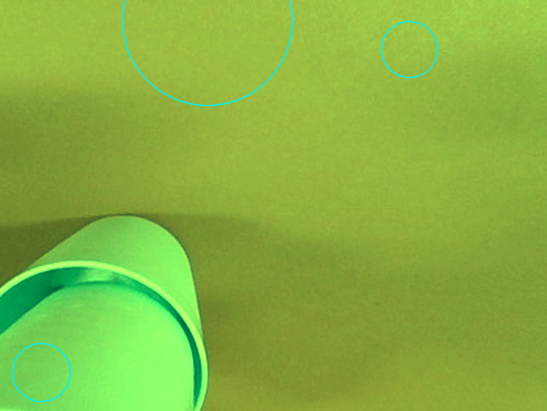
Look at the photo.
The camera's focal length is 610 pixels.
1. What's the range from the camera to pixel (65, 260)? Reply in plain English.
It's roughly 7.5 inches from the lens.
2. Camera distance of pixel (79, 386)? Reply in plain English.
Depth: 5.0 inches.
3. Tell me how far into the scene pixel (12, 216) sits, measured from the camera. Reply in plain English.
I'd say 10.0 inches.
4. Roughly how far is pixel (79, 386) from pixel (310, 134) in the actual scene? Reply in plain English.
It comes to 6.1 inches.
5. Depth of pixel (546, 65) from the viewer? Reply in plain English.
It's 10.0 inches away.
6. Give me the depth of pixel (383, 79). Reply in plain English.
I'd say 9.9 inches.
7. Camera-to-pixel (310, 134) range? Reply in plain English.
Depth: 10.0 inches.
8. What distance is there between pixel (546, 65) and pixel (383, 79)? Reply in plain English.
Roughly 2.6 inches in a straight line.
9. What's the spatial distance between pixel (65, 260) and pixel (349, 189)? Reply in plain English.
Looks like 4.9 inches.
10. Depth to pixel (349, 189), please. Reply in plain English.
10.3 inches, roughly.
